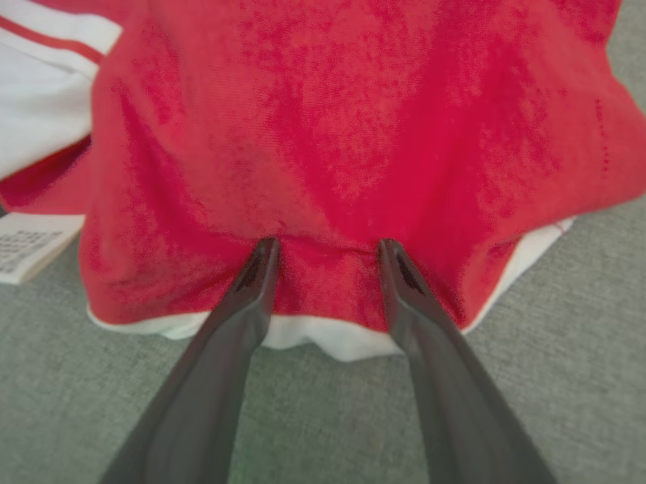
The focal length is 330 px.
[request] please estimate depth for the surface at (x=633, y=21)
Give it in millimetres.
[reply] The camera is separated from the surface at (x=633, y=21) by 120 millimeters.
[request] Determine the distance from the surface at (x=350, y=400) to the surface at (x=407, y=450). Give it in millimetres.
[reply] From the surface at (x=350, y=400) to the surface at (x=407, y=450) it is 18 millimeters.
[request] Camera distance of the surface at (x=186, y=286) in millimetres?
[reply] The estimated depth of the surface at (x=186, y=286) from the camera is 92 millimeters.
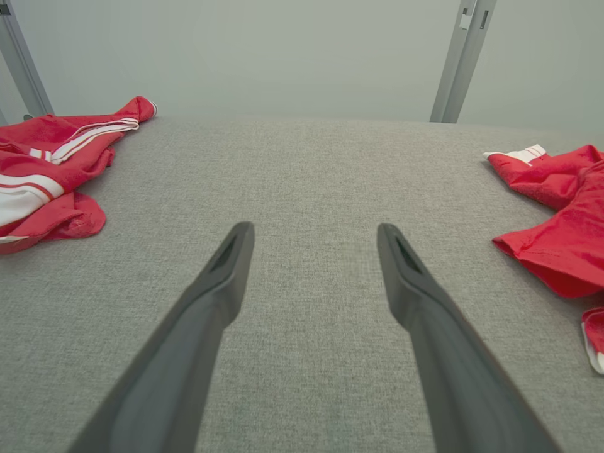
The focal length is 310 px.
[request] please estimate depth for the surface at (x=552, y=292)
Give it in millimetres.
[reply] The camera is separated from the surface at (x=552, y=292) by 210 millimeters.
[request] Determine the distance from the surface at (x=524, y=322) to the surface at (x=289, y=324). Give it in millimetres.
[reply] From the surface at (x=524, y=322) to the surface at (x=289, y=324) it is 149 millimeters.
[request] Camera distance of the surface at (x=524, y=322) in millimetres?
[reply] The estimated depth of the surface at (x=524, y=322) from the camera is 195 millimeters.
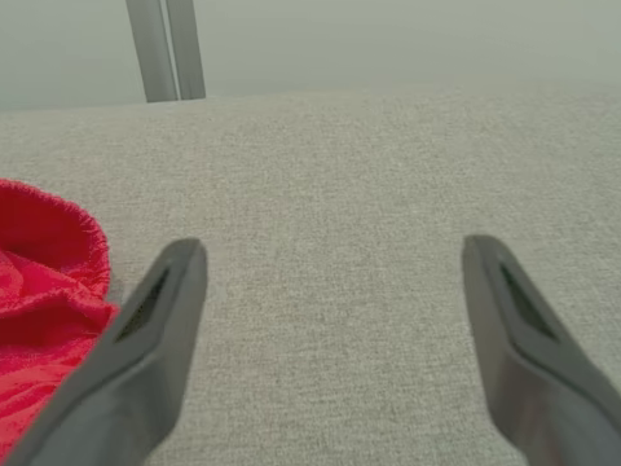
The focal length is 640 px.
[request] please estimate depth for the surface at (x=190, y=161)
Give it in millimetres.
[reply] The camera is separated from the surface at (x=190, y=161) by 380 millimeters.
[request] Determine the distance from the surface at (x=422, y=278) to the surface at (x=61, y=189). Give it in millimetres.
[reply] From the surface at (x=422, y=278) to the surface at (x=61, y=189) it is 204 millimeters.
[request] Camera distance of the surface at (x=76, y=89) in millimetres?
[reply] The estimated depth of the surface at (x=76, y=89) from the camera is 769 millimeters.
